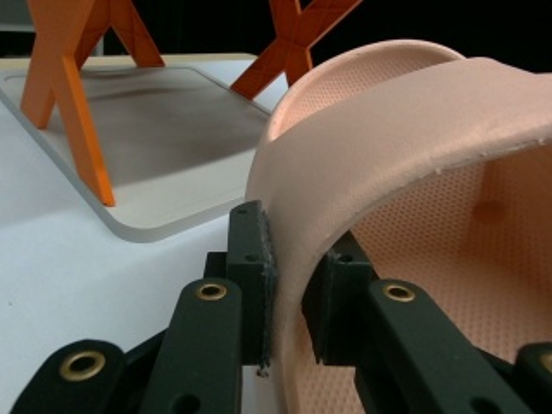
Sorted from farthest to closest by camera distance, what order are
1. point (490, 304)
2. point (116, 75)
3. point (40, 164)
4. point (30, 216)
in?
1. point (116, 75)
2. point (40, 164)
3. point (30, 216)
4. point (490, 304)

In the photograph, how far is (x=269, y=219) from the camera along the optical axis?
3.87 inches

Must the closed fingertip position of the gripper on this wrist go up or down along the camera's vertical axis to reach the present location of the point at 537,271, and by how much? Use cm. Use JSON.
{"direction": "down", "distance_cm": 1.9}

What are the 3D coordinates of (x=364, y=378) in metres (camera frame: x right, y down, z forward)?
(0.017, 0.033, 0.074)

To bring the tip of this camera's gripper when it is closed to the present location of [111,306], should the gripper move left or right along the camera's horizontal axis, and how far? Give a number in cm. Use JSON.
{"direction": "left", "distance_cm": 8.6}

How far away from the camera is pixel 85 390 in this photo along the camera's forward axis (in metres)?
0.049

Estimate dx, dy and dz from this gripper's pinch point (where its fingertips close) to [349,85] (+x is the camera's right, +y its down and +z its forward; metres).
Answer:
(0.032, -0.063, 0.058)

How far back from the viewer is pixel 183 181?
0.277m

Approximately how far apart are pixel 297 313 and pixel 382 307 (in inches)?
0.81

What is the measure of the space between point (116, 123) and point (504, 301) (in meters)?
0.306

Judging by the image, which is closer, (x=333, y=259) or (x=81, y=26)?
(x=333, y=259)

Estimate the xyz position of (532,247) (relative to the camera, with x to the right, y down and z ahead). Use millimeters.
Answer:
(106, 17, 163)

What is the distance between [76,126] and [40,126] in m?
0.076

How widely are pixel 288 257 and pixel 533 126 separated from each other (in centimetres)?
5.3

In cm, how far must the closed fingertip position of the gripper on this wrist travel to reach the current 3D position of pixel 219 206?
15.7

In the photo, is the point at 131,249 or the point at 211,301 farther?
the point at 131,249

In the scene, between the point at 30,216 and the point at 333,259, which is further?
the point at 30,216

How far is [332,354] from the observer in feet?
0.259

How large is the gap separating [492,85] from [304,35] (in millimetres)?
318

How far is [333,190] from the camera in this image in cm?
8.0

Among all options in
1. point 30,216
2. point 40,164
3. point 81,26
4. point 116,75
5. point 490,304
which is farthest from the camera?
point 116,75

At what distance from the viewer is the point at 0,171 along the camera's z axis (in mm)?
243

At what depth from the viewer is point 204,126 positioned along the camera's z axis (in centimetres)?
35.9

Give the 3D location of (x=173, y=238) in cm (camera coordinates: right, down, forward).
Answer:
(-6.7, 2.1, 23.8)

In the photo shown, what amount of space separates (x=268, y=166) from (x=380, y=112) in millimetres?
43

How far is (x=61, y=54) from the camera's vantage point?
0.208 metres

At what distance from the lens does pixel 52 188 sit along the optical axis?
9.59 inches
